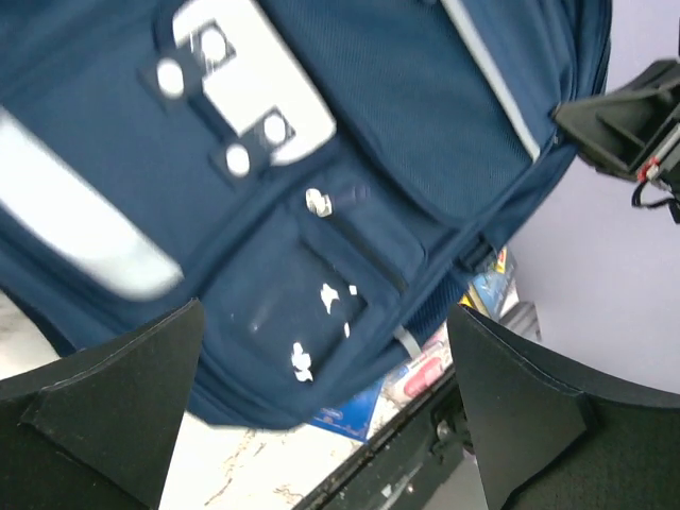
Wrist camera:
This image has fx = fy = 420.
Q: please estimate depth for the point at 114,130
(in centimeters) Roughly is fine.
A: 23 cm
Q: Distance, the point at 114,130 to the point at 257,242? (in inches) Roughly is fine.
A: 4 in
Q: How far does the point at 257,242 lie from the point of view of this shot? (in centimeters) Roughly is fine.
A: 27 cm
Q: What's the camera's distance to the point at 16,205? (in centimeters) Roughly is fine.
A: 21 cm
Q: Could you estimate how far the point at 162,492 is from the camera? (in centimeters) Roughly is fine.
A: 12 cm
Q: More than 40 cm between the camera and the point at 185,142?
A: no
